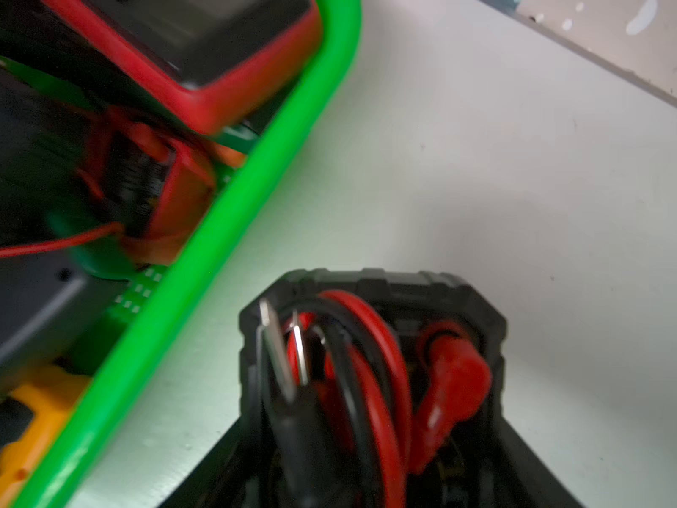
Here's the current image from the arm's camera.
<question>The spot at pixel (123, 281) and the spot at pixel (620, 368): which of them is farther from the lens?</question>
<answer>spot at pixel (620, 368)</answer>
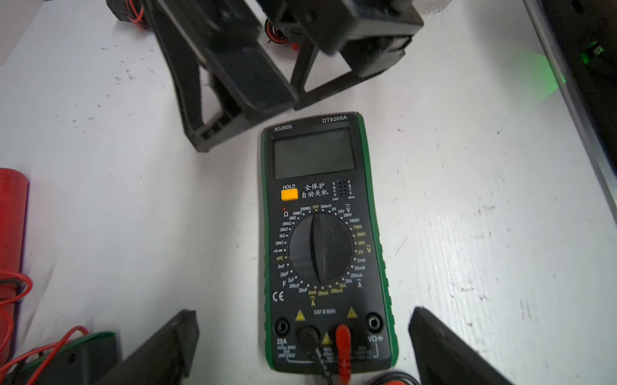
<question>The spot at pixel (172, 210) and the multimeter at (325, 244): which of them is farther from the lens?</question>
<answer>spot at pixel (172, 210)</answer>
